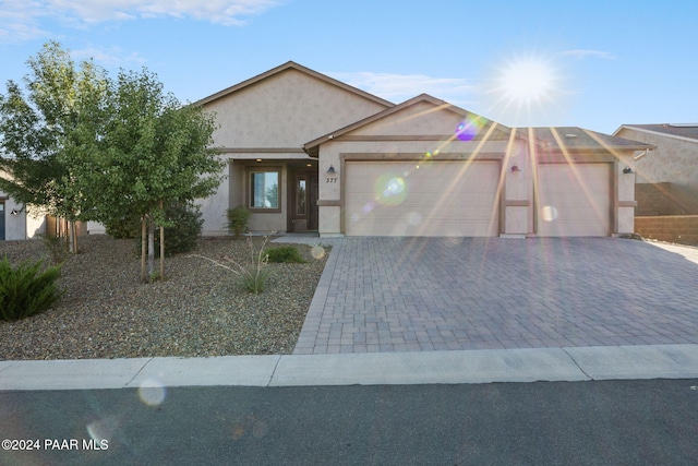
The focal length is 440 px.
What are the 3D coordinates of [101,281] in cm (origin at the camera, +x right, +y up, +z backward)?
(-522, -101, -928)

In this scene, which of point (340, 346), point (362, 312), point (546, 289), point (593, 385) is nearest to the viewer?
point (593, 385)

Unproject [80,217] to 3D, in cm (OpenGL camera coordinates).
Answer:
(-518, 29, -848)

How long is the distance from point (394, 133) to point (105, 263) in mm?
9533

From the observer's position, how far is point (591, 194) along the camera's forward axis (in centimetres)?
1575

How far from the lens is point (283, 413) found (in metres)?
3.74

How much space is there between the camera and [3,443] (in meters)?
3.33

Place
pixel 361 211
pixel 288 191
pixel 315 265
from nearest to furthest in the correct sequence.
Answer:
1. pixel 315 265
2. pixel 361 211
3. pixel 288 191

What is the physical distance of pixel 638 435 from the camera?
3.27 metres

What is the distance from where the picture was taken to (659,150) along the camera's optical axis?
23234 millimetres

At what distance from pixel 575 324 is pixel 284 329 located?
3983mm

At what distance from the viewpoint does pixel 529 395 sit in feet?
13.2

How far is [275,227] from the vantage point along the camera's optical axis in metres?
18.9

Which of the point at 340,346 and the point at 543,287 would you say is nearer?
the point at 340,346

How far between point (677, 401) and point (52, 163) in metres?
13.2

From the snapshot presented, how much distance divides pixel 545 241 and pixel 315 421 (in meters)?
12.7

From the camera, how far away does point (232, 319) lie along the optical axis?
645 cm

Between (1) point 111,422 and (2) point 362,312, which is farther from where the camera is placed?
(2) point 362,312

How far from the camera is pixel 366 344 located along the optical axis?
17.7 feet

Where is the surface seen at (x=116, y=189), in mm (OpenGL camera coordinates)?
(-4238, 794, -8000)

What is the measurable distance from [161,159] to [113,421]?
5389 mm

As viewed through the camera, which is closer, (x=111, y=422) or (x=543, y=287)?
(x=111, y=422)

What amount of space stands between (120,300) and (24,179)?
20.1 ft
